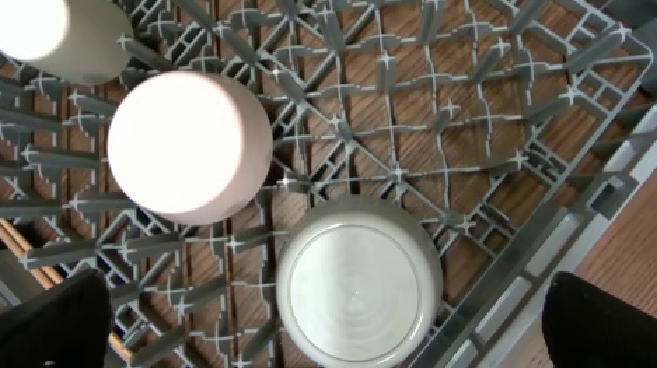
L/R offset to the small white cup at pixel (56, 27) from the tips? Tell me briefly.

18.2 centimetres left to line up with the small white cup at pixel (56, 27).

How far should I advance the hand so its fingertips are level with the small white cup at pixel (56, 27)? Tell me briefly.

Roughly 23.1 centimetres ahead of the tips.

